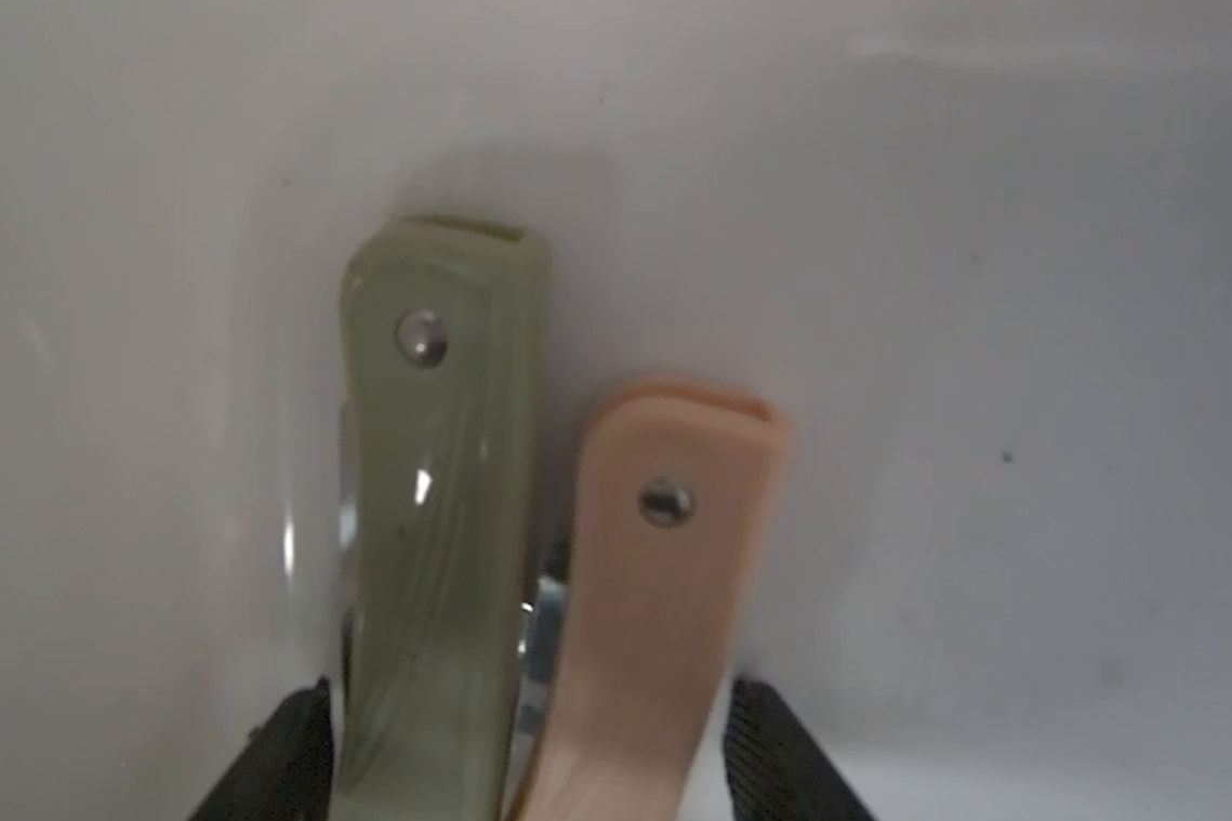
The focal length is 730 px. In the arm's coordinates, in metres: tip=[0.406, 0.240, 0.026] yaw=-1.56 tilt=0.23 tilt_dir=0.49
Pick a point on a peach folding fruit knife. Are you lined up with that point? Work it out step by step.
Peach folding fruit knife: pixel (638, 625)
Going straight down, the gripper lands at: (533, 732)
Error right in the image: about 0.012 m
Error up in the image: about 0.018 m
Image right, in the arm's axes = (cos(yaw), sin(yaw)) = (cos(-1.56), sin(-1.56)) = (0.011, -1.000)
Image up, in the arm's axes = (-sin(yaw), cos(yaw)) = (1.000, 0.011)
Move = error right * image right + error up * image up = 0.012 * (0.011, -1.000) + 0.018 * (1.000, 0.011) = (0.018, -0.012) m
Goal = tip + move = (0.406, 0.240) + (0.018, -0.012) = (0.424, 0.228) m
Length of the move = sqrt(0.018^2 + (-0.012)^2) = 0.022 m
Lined up (within 0.02 m)? 0.022 >= 0.02, so no
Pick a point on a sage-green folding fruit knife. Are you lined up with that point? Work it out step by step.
Sage-green folding fruit knife: pixel (431, 567)
Going straight down, the gripper lands at: (533, 732)
Error right in the image: about -0.012 m
Error up in the image: about 0.027 m
Image right, in the arm's axes = (cos(yaw), sin(yaw)) = (cos(-1.56), sin(-1.56)) = (0.011, -1.000)
Image up, in the arm's axes = (-sin(yaw), cos(yaw)) = (1.000, 0.011)
Move = error right * image right + error up * image up = -0.012 * (0.011, -1.000) + 0.027 * (1.000, 0.011) = (0.027, 0.012) m
Goal = tip + move = (0.406, 0.240) + (0.027, 0.012) = (0.433, 0.252) m
Length of the move = sqrt(0.027^2 + 0.012^2) = 0.030 m
Lined up (within 0.02 m)? 0.030 >= 0.02, so no
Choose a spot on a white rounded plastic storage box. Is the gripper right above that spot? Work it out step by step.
White rounded plastic storage box: pixel (1087, 171)
Going straight down, the gripper lands at: (533, 732)
Error right in the image: about 0.056 m
Error up in the image: about 0.067 m
Image right, in the arm's axes = (cos(yaw), sin(yaw)) = (cos(-1.56), sin(-1.56)) = (0.011, -1.000)
Image up, in the arm's axes = (-sin(yaw), cos(yaw)) = (1.000, 0.011)
Move = error right * image right + error up * image up = 0.056 * (0.011, -1.000) + 0.067 * (1.000, 0.011) = (0.068, -0.055) m
Goal = tip + move = (0.406, 0.240) + (0.068, -0.055) = (0.474, 0.185) m
Length of the move = sqrt(0.068^2 + (-0.055)^2) = 0.087 m
Lined up (within 0.02 m)? 0.087 >= 0.02, so no
